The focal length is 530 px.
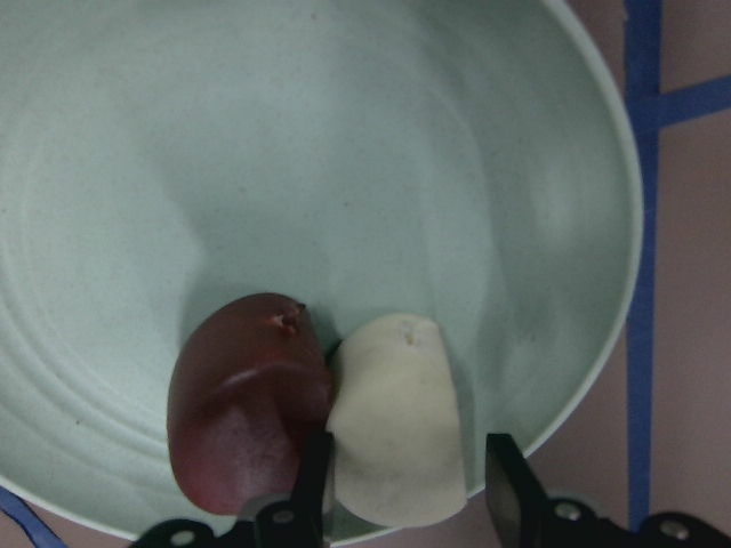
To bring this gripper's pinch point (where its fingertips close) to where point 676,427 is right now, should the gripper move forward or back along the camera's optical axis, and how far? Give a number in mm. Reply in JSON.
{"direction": "forward", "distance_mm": 55}

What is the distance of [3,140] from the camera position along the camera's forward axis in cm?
12.7

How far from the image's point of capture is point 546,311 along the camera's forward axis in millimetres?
164

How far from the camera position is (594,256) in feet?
0.487

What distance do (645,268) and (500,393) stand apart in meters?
0.063

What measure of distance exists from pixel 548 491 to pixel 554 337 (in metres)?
0.052

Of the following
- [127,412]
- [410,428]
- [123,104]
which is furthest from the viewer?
[127,412]

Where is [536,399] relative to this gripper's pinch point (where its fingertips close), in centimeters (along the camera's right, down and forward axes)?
(4.2, -1.7, 1.2)

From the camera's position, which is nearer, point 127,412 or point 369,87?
point 369,87

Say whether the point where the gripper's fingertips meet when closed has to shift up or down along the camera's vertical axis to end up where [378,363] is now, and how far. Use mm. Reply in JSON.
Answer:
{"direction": "up", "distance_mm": 33}

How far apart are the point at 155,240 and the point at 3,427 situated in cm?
7.4

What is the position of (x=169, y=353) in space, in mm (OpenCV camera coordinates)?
(-63, 25, 166)

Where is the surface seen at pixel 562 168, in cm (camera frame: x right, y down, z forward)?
(5.1, -2.8, 14.0)

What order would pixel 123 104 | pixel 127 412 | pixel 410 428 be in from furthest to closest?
pixel 127 412, pixel 410 428, pixel 123 104

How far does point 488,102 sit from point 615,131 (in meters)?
0.031

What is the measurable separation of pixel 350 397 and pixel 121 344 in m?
0.073

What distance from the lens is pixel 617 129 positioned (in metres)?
0.124

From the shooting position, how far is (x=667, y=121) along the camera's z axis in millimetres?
150

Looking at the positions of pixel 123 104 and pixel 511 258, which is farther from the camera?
pixel 511 258

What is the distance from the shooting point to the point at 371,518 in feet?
0.528

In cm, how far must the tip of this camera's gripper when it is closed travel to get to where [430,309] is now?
4.8

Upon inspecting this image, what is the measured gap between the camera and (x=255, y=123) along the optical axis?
5.30 inches

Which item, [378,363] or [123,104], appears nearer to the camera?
[123,104]

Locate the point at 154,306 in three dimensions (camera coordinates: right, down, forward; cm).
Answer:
(-6.4, 1.0, 15.7)

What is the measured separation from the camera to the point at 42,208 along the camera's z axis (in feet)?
0.454

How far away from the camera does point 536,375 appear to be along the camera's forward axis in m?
0.171

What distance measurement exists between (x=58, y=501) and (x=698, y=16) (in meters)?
0.231
